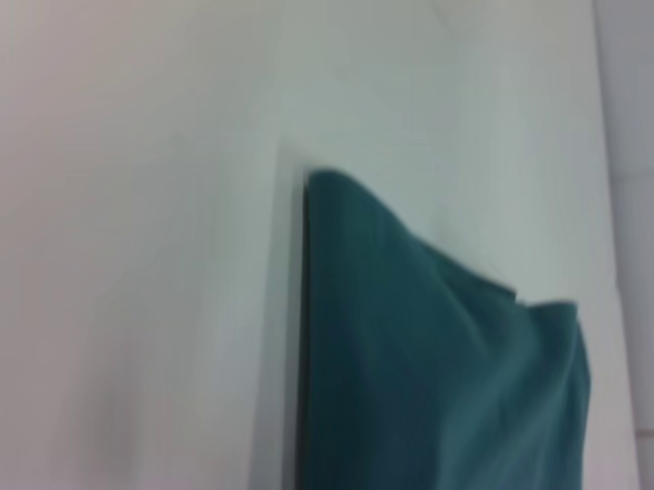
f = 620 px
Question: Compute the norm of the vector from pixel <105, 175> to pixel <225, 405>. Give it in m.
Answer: Somewhere around 0.092 meters.

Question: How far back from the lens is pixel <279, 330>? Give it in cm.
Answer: The depth is 25.7 centimeters.

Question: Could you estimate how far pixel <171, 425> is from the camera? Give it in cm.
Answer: Maybe 20.6 centimeters.

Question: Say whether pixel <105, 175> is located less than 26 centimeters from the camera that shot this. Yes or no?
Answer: Yes.

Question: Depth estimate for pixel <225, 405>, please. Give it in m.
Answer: I'd say 0.227 meters.

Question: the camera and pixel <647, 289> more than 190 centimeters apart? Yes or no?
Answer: No.

